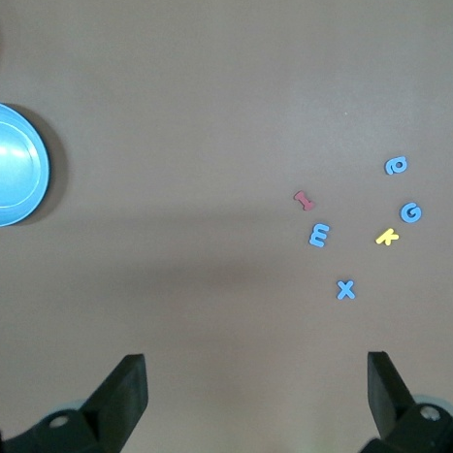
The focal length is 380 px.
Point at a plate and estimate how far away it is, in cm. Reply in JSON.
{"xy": [10, 162], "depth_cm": 59.6}
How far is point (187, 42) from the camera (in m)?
0.574
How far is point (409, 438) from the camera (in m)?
0.093
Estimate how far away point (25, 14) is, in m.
0.571
